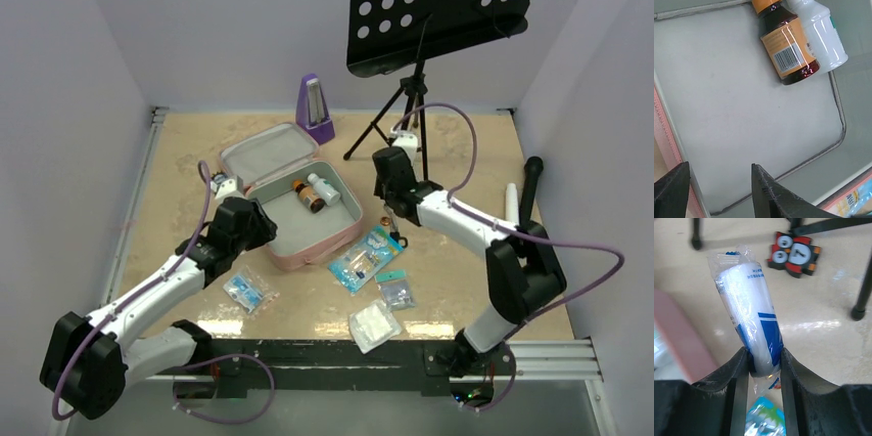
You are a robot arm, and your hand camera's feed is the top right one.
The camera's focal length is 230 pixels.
(1) pointing line of jaws within 0.046 metres of the brown bottle @ <784, 40>
Options: Yes | No
Solution: No
(2) whats the distance gripper tips -> the white bottle @ <817, 22>
Options: 0.601 metres | 0.205 metres | 0.351 metres
Solution: 0.205 metres
(3) Work out how far the brown bottle @ <784, 40> is from the camera's viewpoint.
Options: 0.503 metres | 0.056 metres | 0.242 metres | 0.116 metres
Solution: 0.242 metres
